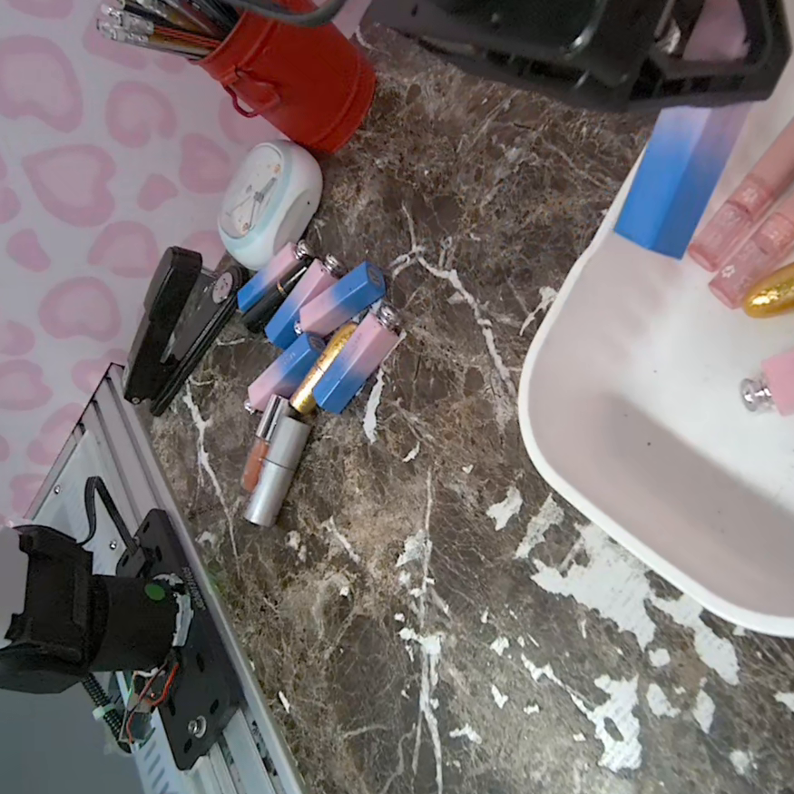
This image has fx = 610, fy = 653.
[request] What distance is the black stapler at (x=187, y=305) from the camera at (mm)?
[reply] approx. 569 millimetres
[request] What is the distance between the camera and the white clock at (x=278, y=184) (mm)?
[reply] approx. 500 millimetres
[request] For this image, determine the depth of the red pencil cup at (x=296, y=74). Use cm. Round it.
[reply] approx. 47 centimetres
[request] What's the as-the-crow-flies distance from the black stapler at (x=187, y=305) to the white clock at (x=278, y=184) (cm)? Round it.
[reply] approx. 15 centimetres
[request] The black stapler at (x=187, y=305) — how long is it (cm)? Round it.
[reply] approx. 13 centimetres
